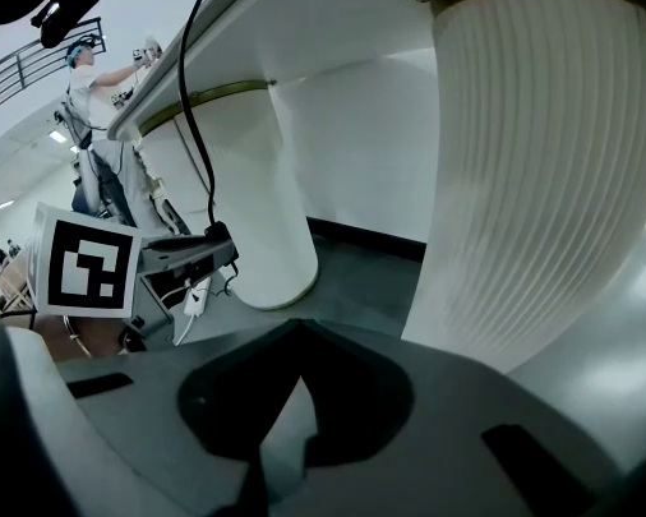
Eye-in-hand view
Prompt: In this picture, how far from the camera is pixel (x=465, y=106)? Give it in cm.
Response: ~12.5 cm

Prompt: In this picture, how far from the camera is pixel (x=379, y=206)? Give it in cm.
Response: ~71.1 cm

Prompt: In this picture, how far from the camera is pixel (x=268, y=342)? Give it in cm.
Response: ~8.4 cm

